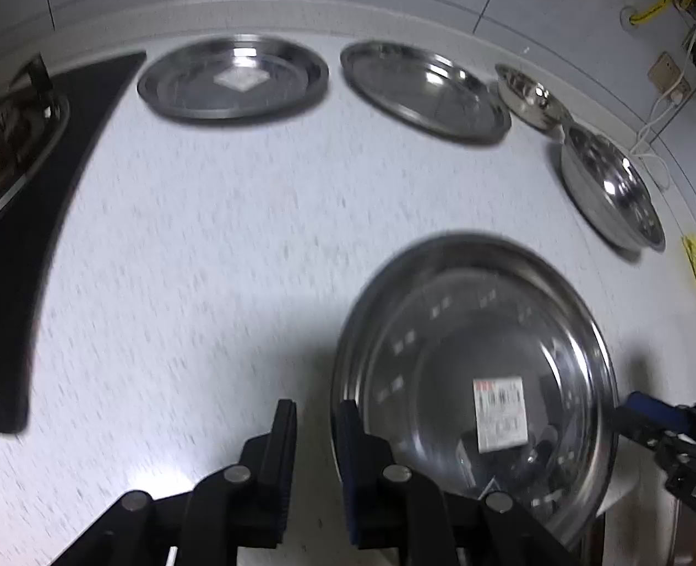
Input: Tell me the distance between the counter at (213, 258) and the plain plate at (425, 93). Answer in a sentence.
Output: The vector from the counter at (213, 258) to the plain plate at (425, 93) has a length of 0.289 m.
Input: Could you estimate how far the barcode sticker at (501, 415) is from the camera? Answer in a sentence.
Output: The scene depth at the barcode sticker at (501, 415) is 0.167 m.
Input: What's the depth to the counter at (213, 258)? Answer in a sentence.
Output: In this image, the depth of the counter at (213, 258) is roughly 0.177 m.
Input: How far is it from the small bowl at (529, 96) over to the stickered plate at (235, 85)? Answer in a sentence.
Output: From the small bowl at (529, 96) to the stickered plate at (235, 85) it is 0.390 m.
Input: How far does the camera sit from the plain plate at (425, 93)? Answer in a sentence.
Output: The estimated depth of the plain plate at (425, 93) from the camera is 0.320 m.
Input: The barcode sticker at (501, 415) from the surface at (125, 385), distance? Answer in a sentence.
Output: Measured point to point, the barcode sticker at (501, 415) and the surface at (125, 385) are 0.202 m apart.
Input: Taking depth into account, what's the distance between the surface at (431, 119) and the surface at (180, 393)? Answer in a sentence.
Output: As the crow flies, the surface at (431, 119) to the surface at (180, 393) is 0.287 m.
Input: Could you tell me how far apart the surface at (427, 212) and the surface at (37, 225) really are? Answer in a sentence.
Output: A string stretched from the surface at (427, 212) to the surface at (37, 225) would measure 0.272 m.
